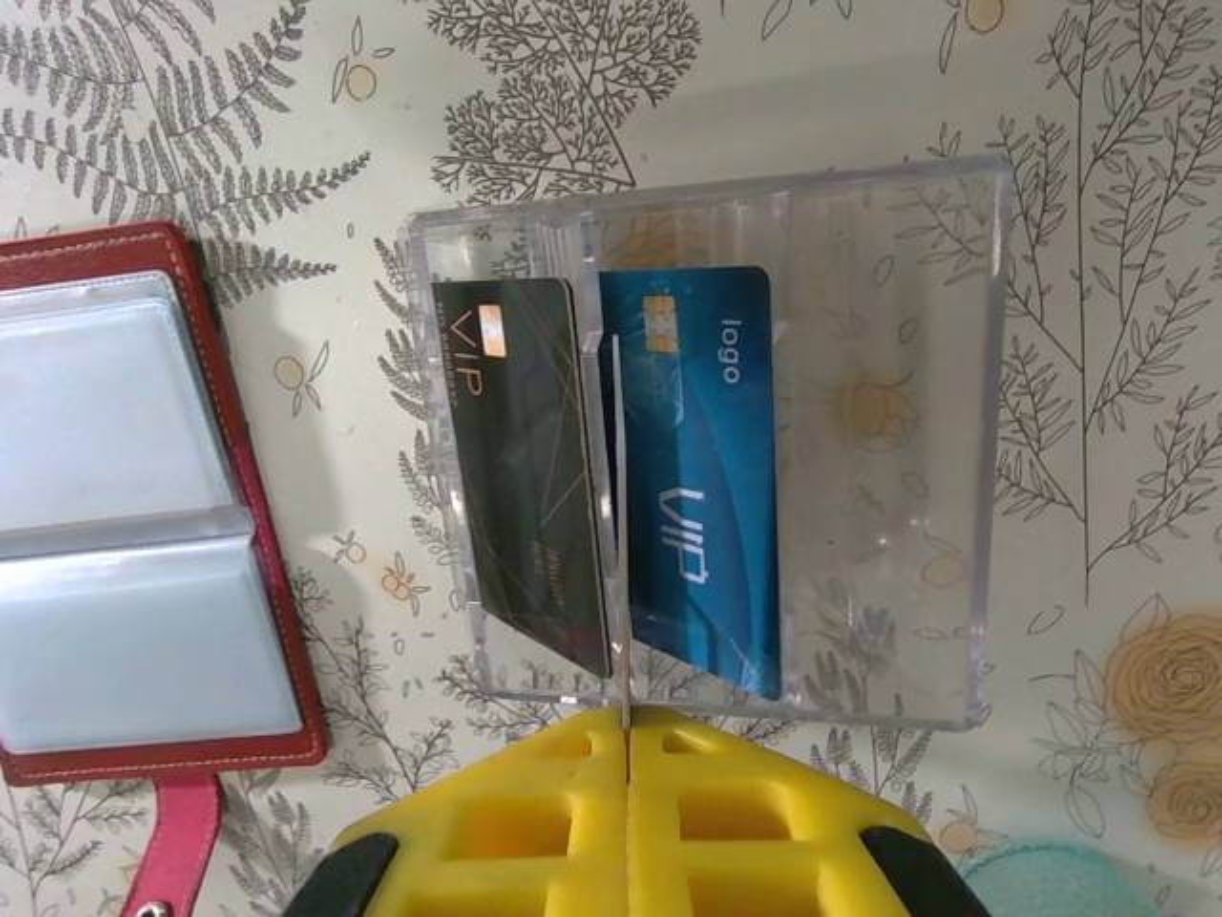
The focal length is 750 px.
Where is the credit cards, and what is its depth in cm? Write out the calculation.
Pixel: (697, 480)
Edges: (685, 270), (695, 665)
Size in pixels = sqrt((695 - 685)**2 + (665 - 270)**2) = 395 px
Physical size ~ 8.4 cm
Depth = focal length * physical size / size in pixels = 750 * 8.4 / 395 = 15.9 cm
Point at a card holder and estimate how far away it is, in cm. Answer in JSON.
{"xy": [115, 575], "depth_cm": 20.5}
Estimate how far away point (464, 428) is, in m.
0.174
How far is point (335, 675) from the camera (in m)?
0.221
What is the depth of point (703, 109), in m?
0.170
